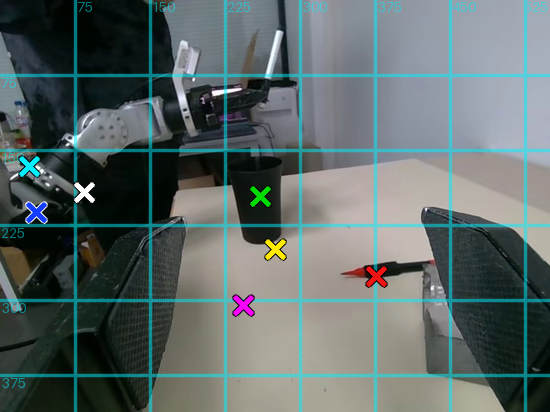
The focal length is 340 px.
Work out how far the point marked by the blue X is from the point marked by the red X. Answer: approximately 39.7 centimeters
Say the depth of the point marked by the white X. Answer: approximately 42.7 centimeters
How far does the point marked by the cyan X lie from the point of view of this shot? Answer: approximately 40.1 centimeters
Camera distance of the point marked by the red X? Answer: approximately 39.7 centimeters
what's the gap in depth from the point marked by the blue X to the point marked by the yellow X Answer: approximately 10.9 centimeters
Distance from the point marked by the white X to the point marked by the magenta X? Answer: approximately 24.8 centimeters
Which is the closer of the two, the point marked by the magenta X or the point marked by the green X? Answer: the point marked by the magenta X
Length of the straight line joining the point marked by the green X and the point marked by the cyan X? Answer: approximately 28.5 centimeters
